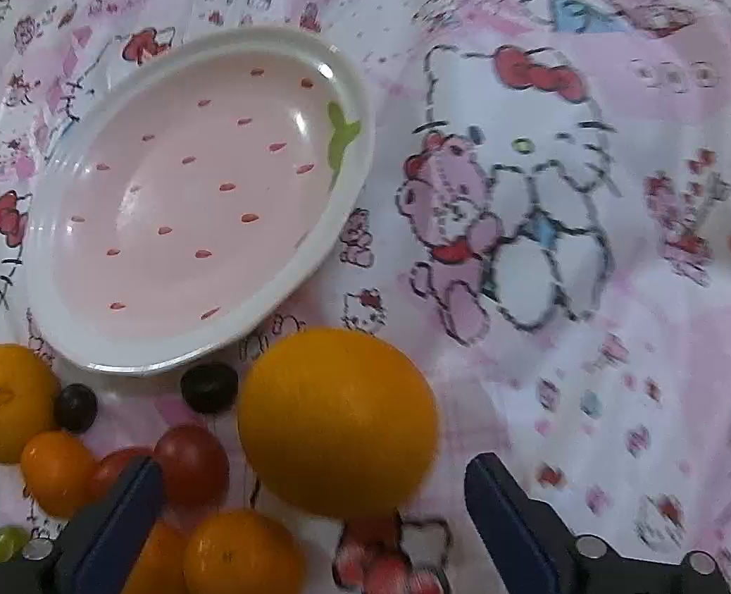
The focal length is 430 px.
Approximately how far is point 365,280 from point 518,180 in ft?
0.228

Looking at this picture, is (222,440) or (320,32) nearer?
(222,440)

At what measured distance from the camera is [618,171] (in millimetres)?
151

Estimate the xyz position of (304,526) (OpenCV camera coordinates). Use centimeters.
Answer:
(-2.1, 8.3, 14.1)

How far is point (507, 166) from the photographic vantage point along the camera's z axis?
0.155 metres

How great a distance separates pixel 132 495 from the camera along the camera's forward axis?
0.079 m

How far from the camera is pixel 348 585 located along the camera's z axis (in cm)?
12.3

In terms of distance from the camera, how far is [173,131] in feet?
0.734

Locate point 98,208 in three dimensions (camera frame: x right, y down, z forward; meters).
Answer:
(-0.150, -0.055, 0.212)

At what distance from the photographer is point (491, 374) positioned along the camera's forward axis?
140mm

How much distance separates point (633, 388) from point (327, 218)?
125 mm

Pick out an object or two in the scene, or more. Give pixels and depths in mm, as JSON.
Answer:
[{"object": "empty pink strawberry-print plate", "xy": [120, 339], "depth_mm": 162}]

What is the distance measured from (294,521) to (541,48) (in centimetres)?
23.4

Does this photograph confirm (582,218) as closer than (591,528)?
No

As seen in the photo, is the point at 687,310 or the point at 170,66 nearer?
the point at 687,310

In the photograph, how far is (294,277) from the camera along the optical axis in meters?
0.146

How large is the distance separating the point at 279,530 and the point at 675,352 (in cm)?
15.6

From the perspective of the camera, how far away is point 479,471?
0.097 metres
